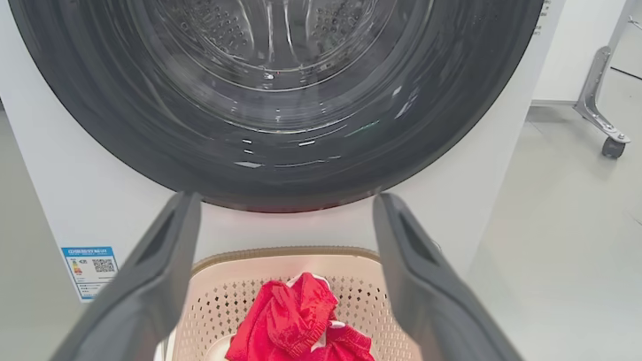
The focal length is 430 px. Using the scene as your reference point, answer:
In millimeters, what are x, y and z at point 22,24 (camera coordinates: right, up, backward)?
(-258, 135, -350)

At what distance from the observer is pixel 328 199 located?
1.573 feet

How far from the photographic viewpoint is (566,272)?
754 millimetres

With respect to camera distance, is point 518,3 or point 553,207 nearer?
point 518,3

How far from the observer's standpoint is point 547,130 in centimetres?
117.4

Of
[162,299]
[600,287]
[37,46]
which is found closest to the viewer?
[162,299]

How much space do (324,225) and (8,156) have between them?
2.501 ft

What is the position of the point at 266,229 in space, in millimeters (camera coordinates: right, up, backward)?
(-68, -62, -544)

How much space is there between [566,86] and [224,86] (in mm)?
1000

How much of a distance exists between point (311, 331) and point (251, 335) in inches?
3.12

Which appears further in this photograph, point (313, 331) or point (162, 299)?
point (313, 331)

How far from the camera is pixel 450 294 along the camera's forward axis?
0.07 metres

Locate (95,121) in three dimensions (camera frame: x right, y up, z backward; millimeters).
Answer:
(-218, 57, -404)

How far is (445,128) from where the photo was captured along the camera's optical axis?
1.462 feet

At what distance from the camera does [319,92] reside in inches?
18.87

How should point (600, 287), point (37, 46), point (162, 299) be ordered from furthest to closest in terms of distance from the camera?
point (600, 287) → point (37, 46) → point (162, 299)

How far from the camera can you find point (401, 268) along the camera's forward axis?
3.26 inches

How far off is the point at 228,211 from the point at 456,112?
0.920 ft

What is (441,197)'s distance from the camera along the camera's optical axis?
0.56 m

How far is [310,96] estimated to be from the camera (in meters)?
0.48

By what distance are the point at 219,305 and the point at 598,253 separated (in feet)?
2.21

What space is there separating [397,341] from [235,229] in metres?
0.23

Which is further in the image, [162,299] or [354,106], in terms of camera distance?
[354,106]
